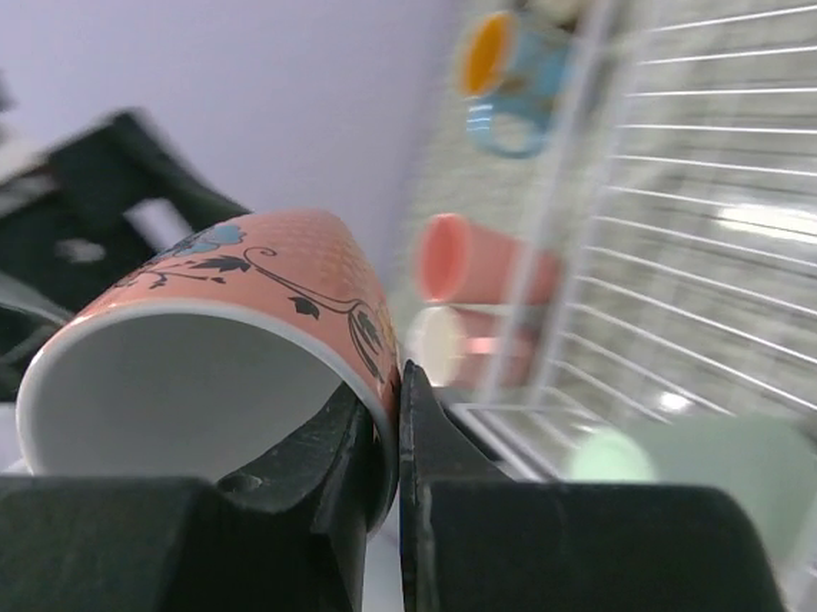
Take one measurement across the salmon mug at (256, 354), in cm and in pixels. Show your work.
Real span ~ 6.7 cm
Endpoints: (68, 324), (398, 377)
Span in pixels = sqrt((398 - 68)**2 + (377 - 324)**2) = 334 px
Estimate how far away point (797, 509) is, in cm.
29.5
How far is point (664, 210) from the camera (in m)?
0.486
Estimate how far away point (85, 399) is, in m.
0.129
